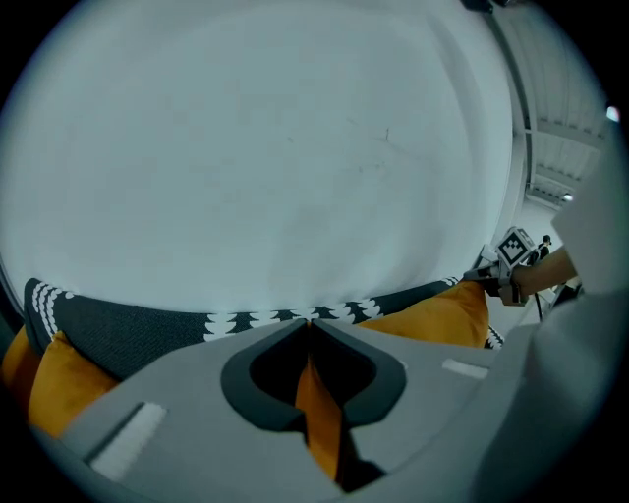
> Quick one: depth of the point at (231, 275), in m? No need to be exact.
about 0.19 m
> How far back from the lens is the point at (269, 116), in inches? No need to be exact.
about 5 in
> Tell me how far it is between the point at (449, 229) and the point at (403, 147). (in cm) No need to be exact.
about 29 cm
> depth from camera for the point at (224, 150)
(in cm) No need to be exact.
about 13 cm
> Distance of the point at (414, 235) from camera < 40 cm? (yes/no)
yes
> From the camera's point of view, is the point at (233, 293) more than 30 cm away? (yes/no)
no
